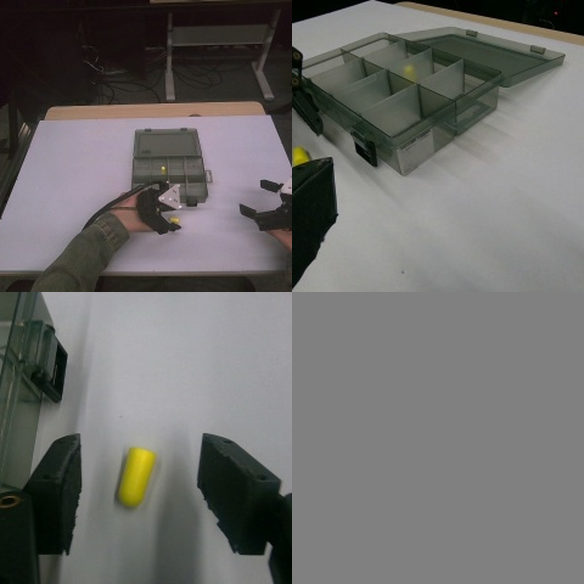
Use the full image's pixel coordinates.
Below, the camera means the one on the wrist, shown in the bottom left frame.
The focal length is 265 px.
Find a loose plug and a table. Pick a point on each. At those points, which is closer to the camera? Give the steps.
Loose plug: pixel (135, 476), depth ≈ 11.2 cm
Table: pixel (254, 365), depth ≈ 13.5 cm
Depths: 11.2 < 13.5
Closer: loose plug
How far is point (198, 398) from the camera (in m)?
0.132
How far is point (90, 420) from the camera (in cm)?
13.3
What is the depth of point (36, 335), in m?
0.108
